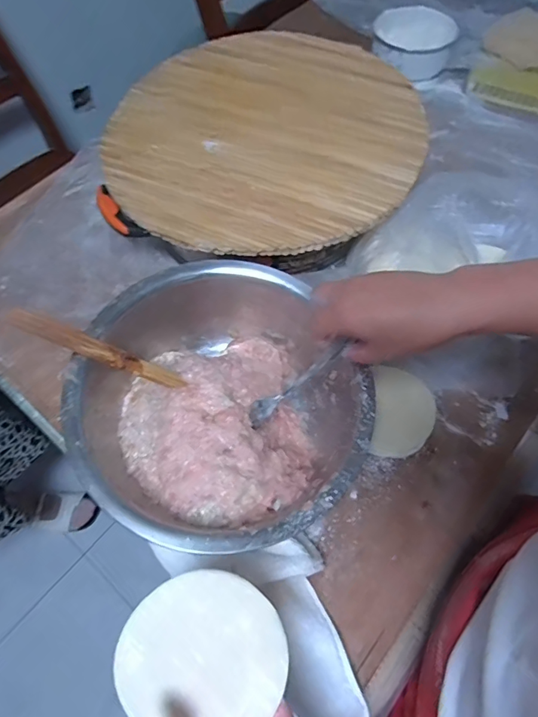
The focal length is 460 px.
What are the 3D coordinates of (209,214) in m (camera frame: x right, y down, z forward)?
(-0.067, -0.163, 0.516)

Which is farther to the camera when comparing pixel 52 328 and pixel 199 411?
pixel 199 411

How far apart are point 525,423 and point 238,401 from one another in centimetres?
32.7

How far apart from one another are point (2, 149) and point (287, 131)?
118.1 centimetres

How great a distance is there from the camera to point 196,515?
0.41 meters

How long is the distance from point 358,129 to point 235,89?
7.21 inches

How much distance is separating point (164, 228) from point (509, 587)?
0.46 metres

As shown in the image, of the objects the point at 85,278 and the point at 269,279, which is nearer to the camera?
the point at 269,279

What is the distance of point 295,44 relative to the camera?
66.4 centimetres

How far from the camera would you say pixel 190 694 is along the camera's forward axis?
0.28 m

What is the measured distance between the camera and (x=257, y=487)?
1.438 ft

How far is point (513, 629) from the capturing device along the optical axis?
291 mm

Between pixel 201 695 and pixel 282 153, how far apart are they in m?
0.54

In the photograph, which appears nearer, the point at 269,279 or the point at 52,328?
the point at 52,328

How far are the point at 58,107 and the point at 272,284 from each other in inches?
58.51

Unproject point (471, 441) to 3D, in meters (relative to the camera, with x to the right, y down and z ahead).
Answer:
(0.223, 0.092, 0.503)

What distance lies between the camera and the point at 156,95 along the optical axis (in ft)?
2.06

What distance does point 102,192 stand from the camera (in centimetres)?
55.7

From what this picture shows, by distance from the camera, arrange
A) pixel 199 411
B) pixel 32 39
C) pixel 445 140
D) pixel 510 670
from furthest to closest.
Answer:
pixel 32 39 → pixel 445 140 → pixel 199 411 → pixel 510 670

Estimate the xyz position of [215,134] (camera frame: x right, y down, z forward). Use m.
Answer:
(-0.068, -0.286, 0.581)

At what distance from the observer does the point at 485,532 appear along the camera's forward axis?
520mm

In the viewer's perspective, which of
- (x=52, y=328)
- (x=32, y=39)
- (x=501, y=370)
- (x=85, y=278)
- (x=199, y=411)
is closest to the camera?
(x=52, y=328)

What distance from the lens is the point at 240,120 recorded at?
59.0 centimetres
